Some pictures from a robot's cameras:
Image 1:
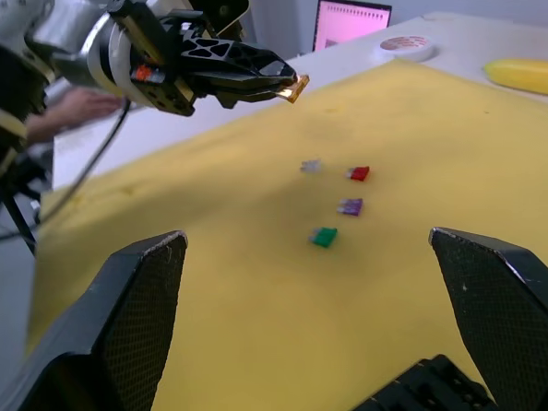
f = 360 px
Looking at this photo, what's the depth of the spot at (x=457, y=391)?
It's 15.5 cm away.
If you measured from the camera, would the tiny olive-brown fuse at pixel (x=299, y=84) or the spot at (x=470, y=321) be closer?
It looks like the spot at (x=470, y=321) is nearer.
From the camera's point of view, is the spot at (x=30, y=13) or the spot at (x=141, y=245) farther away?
The spot at (x=30, y=13), I'd say.
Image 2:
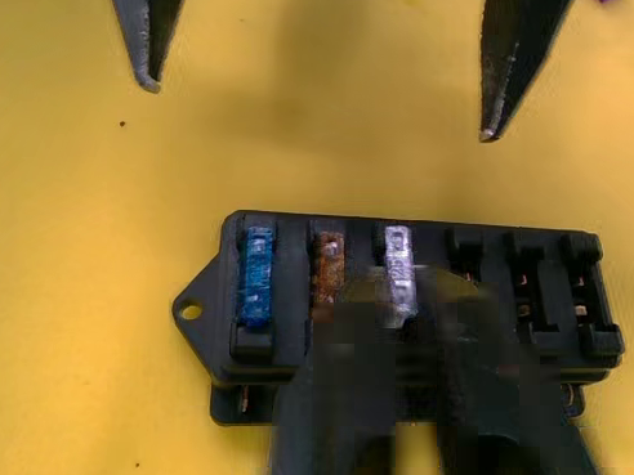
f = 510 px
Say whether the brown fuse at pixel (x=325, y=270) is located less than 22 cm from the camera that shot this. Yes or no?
yes
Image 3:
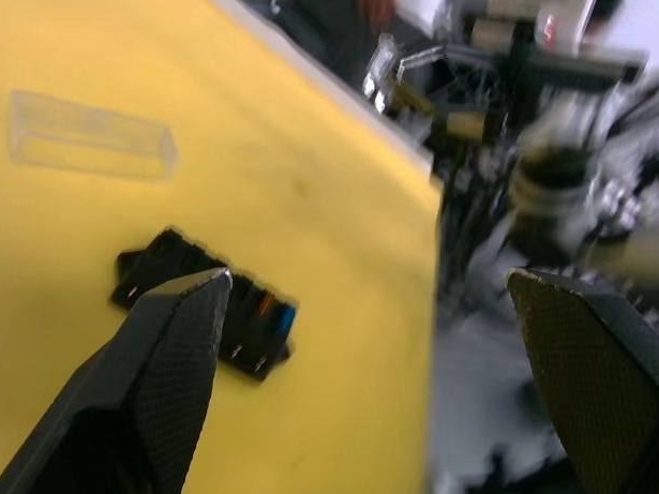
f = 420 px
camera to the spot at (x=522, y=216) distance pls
The depth is 35.8 cm.
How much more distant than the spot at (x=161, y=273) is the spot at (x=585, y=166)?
Looks like 11.1 cm.
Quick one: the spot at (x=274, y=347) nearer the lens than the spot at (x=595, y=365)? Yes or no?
no
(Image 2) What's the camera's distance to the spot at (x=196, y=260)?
13.2 cm.
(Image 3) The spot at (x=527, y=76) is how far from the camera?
21.9 cm or so.
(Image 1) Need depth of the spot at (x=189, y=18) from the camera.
23.7 cm.
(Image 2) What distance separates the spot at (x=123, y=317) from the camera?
I'd say 12.4 cm.
